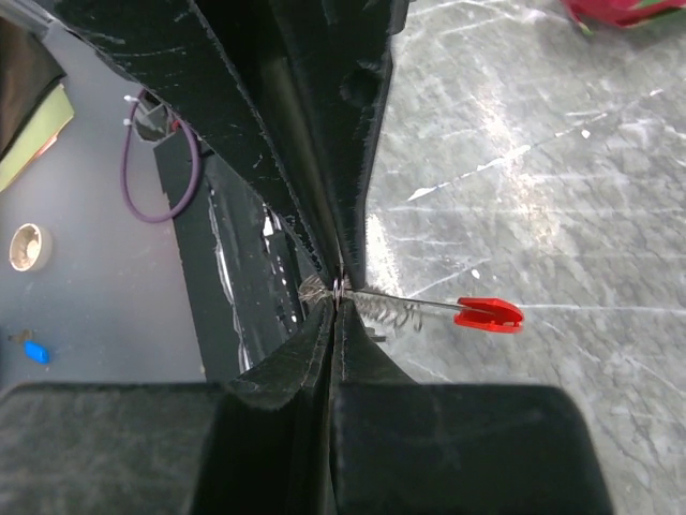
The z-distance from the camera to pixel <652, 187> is 315 mm.
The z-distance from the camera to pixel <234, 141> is 92 mm.
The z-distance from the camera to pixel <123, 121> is 541 mm.
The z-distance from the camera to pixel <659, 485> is 285 mm.
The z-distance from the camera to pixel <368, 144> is 97 mm.
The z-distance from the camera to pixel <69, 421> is 32 mm.
